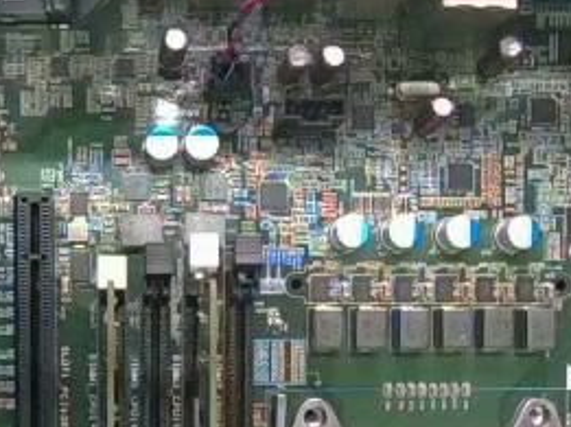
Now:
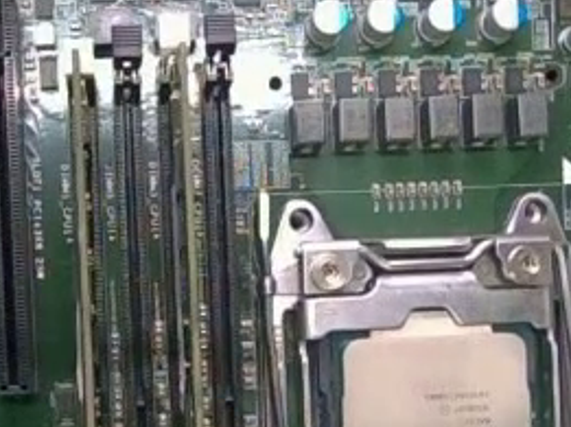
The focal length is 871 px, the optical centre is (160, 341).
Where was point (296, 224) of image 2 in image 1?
[310, 419]
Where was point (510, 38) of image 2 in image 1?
[523, 251]
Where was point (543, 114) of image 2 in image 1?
[551, 328]
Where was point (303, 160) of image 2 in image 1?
[319, 359]
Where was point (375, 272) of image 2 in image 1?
out of view
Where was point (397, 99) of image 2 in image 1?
[412, 306]
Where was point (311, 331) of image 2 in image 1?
out of view
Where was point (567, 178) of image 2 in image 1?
out of view
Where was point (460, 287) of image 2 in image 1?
out of view
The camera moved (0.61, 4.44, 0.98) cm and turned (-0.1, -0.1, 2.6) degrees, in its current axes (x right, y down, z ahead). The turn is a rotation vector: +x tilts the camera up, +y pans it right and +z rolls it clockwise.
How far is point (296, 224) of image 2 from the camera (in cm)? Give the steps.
In image 1: (310, 419)
Lens distortion: small
Corrected for the turn = (310, 419) rotated by (0.1, 0.1, -2.6) degrees = (315, 411)
Disparity in y = 411 − 224 = 187 px
Pixels from centre = 411 − 341 = 70 px
Depth = (focal length × move down − pixels from centre × move ahead) ÷ disparity = (871 × 4.44 − 70 × 0.98) ÷ 187 = (3867.24 − 68.6) ÷ 187 = 3798.64 ÷ 187 = 20.3 cm
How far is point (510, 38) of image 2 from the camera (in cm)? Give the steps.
In image 1: (523, 251)
Lens distortion: small
Corrected for the turn = (523, 251) rotated by (0.1, 0.1, -2.6) degrees = (520, 233)
Disparity in y = 233 − 38 = 195 px
Pixels from centre = 233 − 341 = -108 px
Depth = (focal length × move down − pixels from centre × move ahead) ÷ disparity = (871 × 4.44 − (-108) × 0.98) ÷ 195 = (3867.24 − (-105.84)) ÷ 195 = 3973.08 ÷ 195 = 20.4 cm
